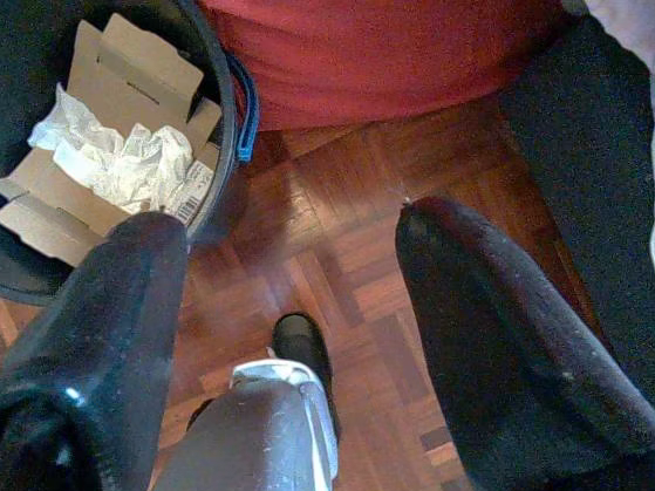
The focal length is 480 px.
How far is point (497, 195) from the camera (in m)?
0.610
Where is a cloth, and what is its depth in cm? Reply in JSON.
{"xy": [328, 61], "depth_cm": 44.2}
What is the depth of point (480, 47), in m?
0.465
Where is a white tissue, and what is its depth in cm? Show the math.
Pixel: (135, 172)
Opposite edges: (35, 126), (183, 182)
Size in pixels = √((183 − 35)² + (182 − 126)²) = 158 px
True size ≈ 17.7 cm
Distance from the camera = focal length × true size / size in pixels = 480 × 17.7 / 158 = 53.8 cm
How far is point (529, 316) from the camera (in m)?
0.062
